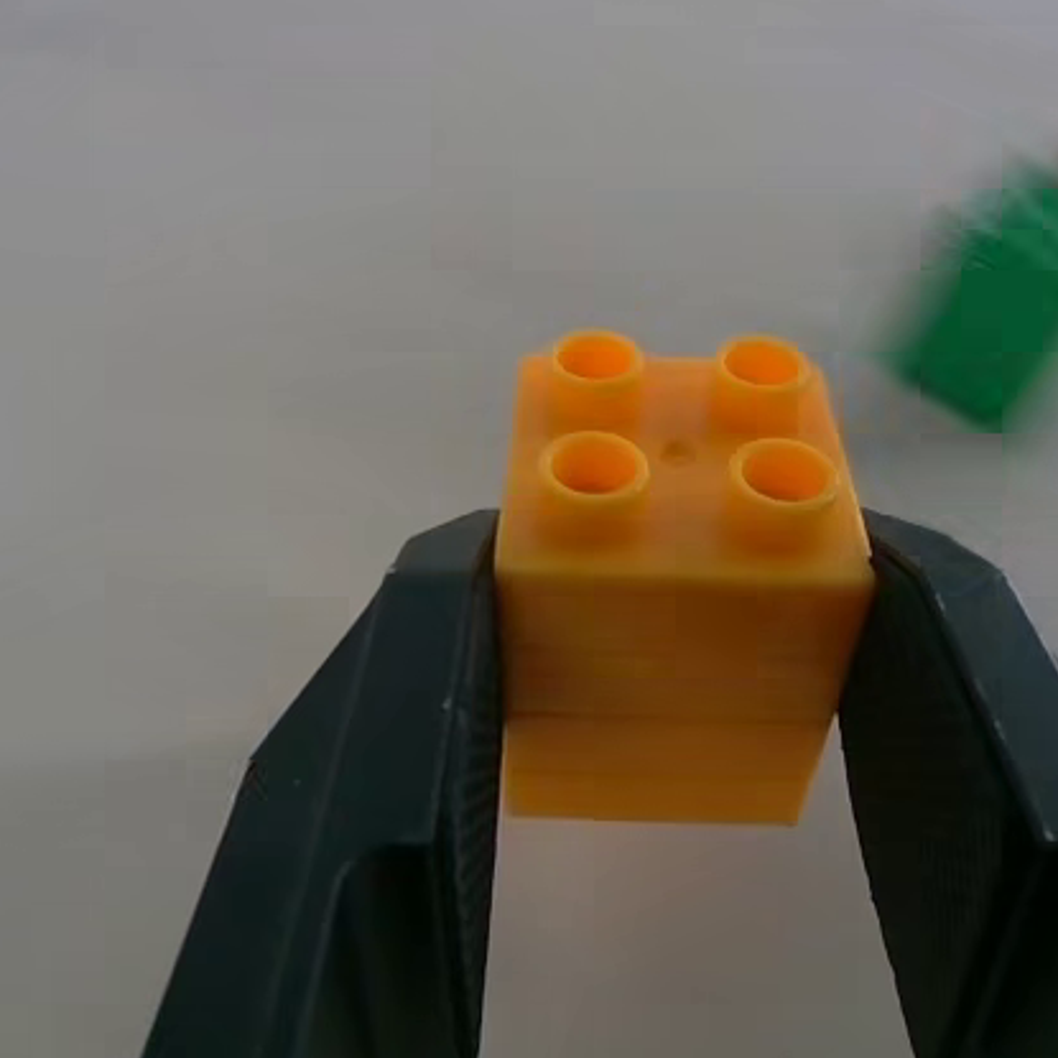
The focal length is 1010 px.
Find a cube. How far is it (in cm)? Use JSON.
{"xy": [679, 605], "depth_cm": 8.4}
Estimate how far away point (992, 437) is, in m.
0.201
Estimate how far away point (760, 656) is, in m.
0.088
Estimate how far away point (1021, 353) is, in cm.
19.8
